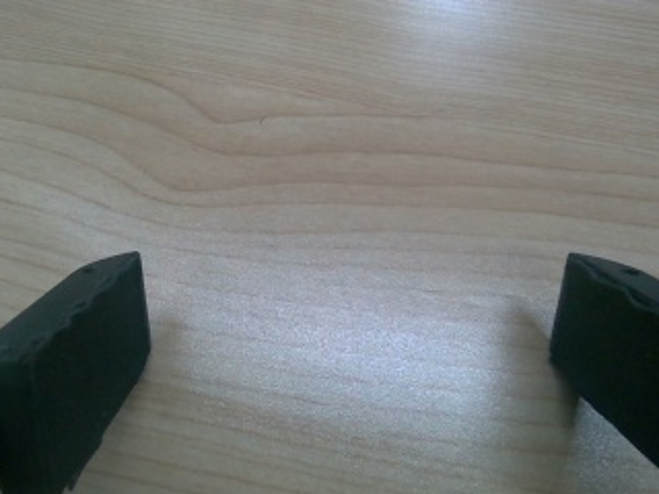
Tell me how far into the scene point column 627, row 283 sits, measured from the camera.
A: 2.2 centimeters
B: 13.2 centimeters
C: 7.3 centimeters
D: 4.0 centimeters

C

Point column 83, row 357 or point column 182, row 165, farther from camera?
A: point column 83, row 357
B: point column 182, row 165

B

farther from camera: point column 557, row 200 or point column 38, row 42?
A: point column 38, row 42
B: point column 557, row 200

A

